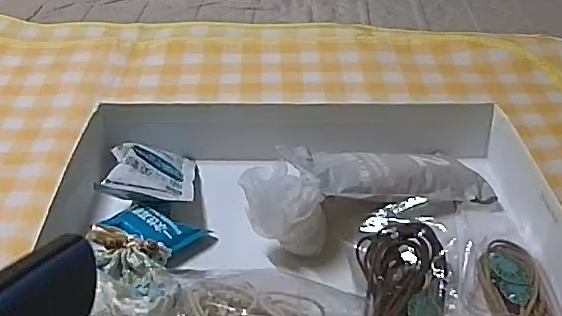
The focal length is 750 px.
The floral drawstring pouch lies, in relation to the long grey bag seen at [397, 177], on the left side of it in the image.
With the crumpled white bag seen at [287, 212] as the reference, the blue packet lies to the left in the picture.
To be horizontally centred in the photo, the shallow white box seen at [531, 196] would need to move left.
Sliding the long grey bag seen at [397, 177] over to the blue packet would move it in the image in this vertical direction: down.
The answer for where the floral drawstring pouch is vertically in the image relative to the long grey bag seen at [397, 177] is down.
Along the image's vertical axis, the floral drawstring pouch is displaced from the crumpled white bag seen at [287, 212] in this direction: down.
